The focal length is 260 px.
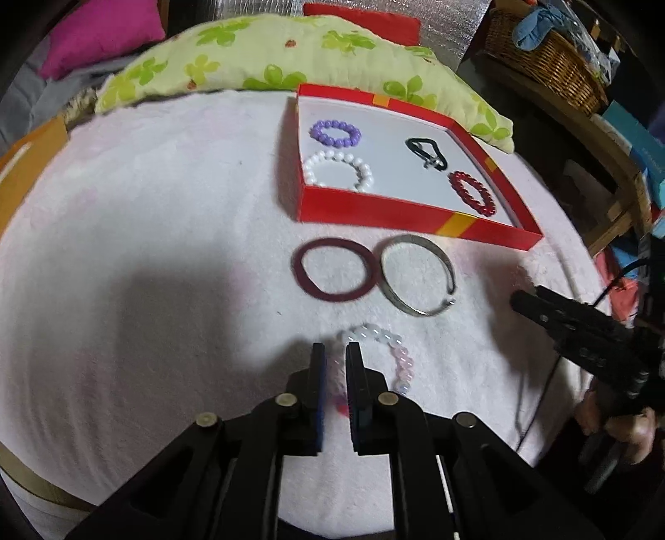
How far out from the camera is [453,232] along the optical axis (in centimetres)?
19.3

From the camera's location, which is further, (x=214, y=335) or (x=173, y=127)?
(x=173, y=127)

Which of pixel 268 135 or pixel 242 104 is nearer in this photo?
pixel 268 135

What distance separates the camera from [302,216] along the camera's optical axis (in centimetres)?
16.6

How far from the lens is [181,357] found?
11.2 centimetres

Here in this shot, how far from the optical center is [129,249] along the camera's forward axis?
5.19 inches

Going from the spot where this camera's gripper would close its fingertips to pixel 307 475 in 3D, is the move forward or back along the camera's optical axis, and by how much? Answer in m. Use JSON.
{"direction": "back", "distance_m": 0.029}

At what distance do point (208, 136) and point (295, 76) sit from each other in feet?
0.67

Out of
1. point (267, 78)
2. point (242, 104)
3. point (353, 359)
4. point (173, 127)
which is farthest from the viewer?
point (267, 78)

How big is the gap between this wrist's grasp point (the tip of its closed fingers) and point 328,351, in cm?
0.3

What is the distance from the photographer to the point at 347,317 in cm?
14.4

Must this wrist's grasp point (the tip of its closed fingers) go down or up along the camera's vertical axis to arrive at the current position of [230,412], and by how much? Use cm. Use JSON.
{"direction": "down", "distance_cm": 2.7}

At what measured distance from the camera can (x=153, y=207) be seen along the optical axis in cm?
15.2

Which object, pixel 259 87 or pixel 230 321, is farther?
pixel 259 87

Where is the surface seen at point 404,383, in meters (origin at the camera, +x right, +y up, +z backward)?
(0.041, -0.055, -0.132)

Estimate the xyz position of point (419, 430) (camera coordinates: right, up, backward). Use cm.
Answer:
(2.5, -4.2, -6.2)

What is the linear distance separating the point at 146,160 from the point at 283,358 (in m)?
0.23

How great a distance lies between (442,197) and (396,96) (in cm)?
27.0

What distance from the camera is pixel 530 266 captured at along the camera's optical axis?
0.21m

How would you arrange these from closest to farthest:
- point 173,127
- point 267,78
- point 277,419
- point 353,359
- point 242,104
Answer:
point 277,419 → point 353,359 → point 173,127 → point 242,104 → point 267,78

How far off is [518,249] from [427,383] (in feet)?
0.65

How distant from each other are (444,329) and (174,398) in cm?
16.4

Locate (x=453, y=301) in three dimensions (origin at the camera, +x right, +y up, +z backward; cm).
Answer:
(8.6, -1.1, -16.6)

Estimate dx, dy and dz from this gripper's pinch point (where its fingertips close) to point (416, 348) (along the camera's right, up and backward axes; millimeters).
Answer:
(51, -3, -13)

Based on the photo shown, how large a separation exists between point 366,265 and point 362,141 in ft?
0.54

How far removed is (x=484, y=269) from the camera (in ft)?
0.63

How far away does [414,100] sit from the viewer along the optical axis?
352mm
